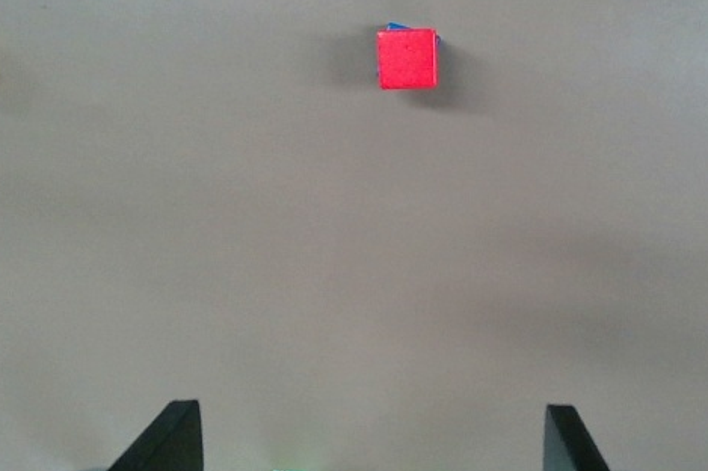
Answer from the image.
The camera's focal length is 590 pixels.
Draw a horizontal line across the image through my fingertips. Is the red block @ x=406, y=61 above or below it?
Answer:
Above
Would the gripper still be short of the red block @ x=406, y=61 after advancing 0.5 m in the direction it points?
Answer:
No
